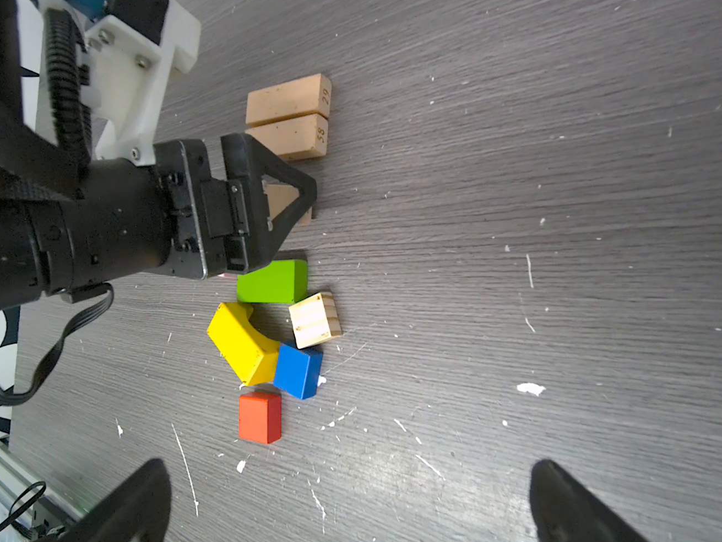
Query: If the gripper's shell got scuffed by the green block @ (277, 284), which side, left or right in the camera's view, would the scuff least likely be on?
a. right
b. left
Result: a
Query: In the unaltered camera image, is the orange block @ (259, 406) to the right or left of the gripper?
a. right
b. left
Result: b
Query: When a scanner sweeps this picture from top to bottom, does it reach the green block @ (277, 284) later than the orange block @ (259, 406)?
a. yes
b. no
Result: b
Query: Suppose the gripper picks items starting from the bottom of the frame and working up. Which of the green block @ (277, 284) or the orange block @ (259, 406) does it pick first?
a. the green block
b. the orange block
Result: b
